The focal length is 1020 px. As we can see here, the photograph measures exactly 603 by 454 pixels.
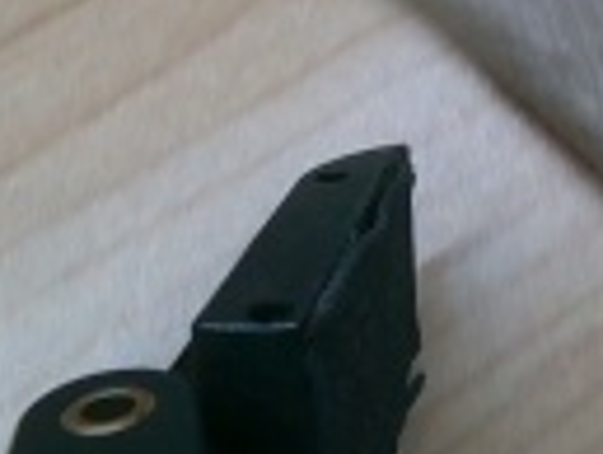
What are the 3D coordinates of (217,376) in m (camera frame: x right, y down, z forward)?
(-0.005, 0.010, 0.072)

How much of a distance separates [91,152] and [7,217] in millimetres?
11

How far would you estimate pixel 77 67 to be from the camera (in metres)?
0.13

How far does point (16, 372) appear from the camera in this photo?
11.9 cm

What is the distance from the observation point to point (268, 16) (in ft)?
0.42

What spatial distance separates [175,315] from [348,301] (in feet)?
0.15

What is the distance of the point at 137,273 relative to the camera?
120 millimetres

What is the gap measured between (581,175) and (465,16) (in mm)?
25

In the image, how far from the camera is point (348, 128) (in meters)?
0.12

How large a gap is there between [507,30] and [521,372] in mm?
41

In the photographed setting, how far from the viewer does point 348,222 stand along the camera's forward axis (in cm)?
8.2

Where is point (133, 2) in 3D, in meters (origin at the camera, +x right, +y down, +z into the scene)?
(-0.020, -0.028, 0.132)

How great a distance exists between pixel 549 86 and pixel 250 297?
0.06m

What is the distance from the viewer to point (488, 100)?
11.7cm

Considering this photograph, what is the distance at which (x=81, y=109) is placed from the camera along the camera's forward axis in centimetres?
12.8

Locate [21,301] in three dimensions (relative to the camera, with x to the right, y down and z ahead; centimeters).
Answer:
(-2.9, 0.8, 12.2)

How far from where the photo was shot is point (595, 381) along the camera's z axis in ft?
0.34
